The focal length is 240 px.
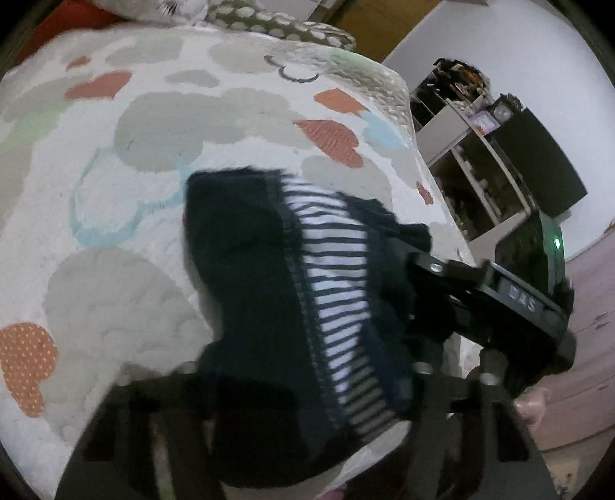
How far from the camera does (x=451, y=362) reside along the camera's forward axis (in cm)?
20.4

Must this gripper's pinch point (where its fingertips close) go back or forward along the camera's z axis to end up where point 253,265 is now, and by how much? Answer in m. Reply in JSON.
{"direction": "back", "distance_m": 0.028}

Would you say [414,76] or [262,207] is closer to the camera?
[262,207]

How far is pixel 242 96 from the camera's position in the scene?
0.221 meters

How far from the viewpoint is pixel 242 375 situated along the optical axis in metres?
0.080

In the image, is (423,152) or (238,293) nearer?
(238,293)

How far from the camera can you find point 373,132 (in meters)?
0.319

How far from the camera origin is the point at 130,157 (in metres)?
0.129

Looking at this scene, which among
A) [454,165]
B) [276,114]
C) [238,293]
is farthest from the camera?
[454,165]

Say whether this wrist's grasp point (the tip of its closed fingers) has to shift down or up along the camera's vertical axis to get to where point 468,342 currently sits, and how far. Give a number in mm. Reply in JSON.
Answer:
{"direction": "down", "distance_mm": 73}

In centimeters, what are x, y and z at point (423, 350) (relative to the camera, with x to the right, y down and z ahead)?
(7.0, 5.4, 12.0)

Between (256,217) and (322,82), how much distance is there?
0.383 metres

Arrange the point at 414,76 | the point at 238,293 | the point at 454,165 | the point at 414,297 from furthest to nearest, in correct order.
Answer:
1. the point at 414,76
2. the point at 454,165
3. the point at 414,297
4. the point at 238,293

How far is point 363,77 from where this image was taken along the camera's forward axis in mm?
394

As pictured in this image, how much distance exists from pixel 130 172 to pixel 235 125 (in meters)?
0.110

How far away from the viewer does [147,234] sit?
0.118m

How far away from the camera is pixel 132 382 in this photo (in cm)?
8.3

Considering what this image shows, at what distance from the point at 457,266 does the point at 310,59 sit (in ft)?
1.671

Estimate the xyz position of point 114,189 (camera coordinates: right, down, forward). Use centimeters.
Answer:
(-12.9, -4.7, 11.5)

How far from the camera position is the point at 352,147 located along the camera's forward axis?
27.7 cm

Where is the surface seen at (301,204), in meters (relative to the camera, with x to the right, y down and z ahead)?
(-0.002, -0.026, 0.112)

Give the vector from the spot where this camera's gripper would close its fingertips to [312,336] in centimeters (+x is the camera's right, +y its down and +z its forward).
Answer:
(0.3, -0.4, -3.9)

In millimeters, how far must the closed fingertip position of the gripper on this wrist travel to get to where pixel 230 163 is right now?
133

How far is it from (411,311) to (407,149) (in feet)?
1.134

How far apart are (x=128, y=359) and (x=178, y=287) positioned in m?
0.050

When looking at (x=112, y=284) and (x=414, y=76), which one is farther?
(x=414, y=76)

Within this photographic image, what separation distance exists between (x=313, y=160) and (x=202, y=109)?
0.126 m
